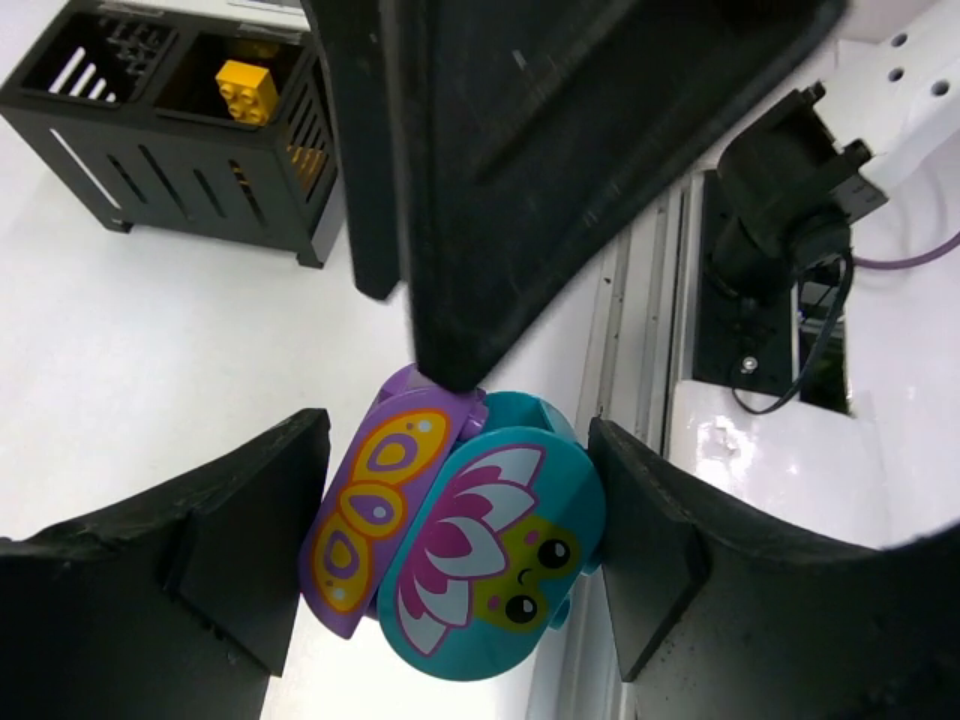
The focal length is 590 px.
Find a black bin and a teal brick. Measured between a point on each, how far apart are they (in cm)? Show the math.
Black bin: pixel (180, 141), depth ≈ 36.0 cm
Teal brick: pixel (495, 570), depth ≈ 12.9 cm
Offset in the image plane ≈ 26.2 cm
Depth offset = 36.0 − 12.9 = 23.1 cm
Total distance = √(offset in the image plane² + depth offset²) = √(26.2² + 23.1²) = 34.9 cm
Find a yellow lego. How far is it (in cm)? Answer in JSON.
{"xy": [243, 90], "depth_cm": 40.0}
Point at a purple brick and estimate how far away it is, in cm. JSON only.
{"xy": [377, 510], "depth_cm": 12.7}
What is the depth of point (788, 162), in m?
0.337
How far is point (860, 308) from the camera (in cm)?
46.1
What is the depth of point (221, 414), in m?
0.416
